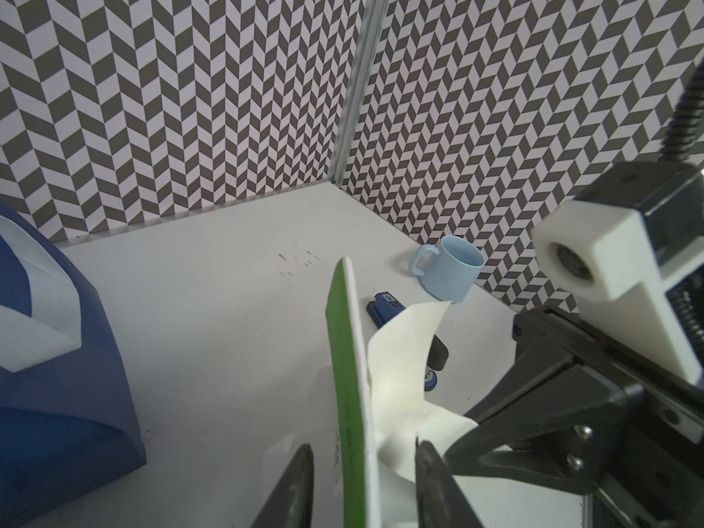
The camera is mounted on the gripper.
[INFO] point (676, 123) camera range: 12cm
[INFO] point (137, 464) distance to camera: 23cm
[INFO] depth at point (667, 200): 10cm
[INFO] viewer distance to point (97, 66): 36cm
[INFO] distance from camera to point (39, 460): 17cm
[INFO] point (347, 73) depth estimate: 69cm
